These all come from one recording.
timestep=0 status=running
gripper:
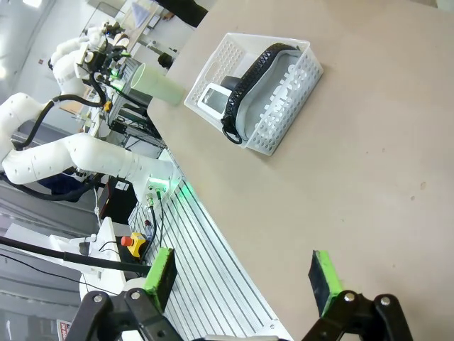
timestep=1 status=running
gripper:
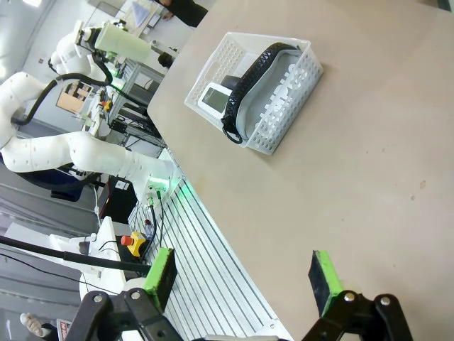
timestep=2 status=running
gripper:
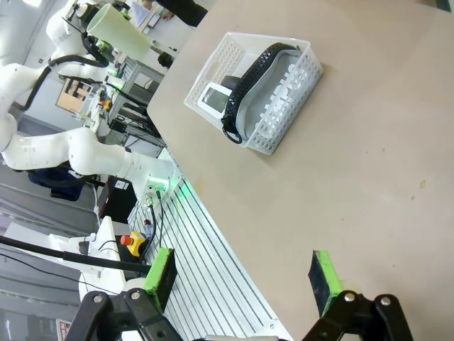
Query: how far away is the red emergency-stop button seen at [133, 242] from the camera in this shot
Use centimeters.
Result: 99.7 cm
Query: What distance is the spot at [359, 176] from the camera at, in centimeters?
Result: 33.9 cm
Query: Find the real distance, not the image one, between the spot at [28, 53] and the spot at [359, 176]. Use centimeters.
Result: 591.5 cm
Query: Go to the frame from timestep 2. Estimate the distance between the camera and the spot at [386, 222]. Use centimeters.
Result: 29.2 cm
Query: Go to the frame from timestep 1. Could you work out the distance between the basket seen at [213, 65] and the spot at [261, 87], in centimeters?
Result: 23.5 cm
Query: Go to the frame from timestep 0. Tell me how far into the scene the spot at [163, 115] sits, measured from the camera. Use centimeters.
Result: 89.8 cm
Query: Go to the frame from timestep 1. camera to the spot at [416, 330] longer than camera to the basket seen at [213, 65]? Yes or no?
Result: no
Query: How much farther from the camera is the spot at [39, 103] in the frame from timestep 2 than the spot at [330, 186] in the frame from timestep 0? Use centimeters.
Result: 347.7 cm
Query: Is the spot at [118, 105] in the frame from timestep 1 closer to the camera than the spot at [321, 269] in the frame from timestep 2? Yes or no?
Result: no
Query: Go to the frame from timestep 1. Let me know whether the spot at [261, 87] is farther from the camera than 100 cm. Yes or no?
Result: no
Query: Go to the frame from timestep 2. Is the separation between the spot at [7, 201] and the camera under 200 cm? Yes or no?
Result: no
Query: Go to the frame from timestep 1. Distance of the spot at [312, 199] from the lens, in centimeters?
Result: 38.8 cm
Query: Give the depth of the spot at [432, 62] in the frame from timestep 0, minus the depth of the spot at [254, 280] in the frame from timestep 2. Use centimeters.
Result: -13.9 cm
